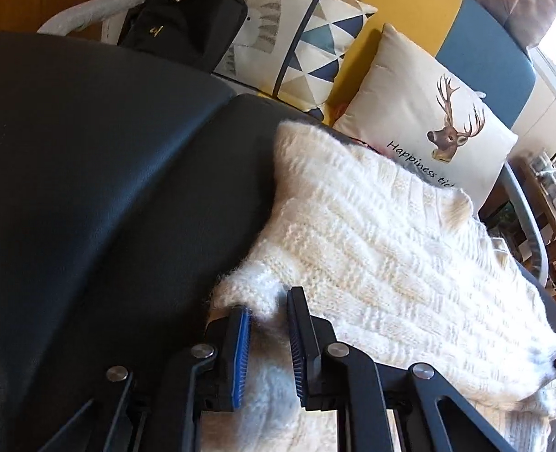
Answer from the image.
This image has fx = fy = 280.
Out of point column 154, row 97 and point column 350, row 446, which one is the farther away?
point column 154, row 97
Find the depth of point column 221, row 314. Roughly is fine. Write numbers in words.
eleven centimetres
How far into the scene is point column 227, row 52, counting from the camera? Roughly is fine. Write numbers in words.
fifty-four centimetres
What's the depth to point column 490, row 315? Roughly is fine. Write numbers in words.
nineteen centimetres
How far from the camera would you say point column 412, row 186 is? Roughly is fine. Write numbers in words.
twenty-three centimetres
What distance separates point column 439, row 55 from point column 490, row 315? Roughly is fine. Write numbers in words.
sixty-nine centimetres
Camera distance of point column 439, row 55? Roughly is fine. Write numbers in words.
fifty-five centimetres
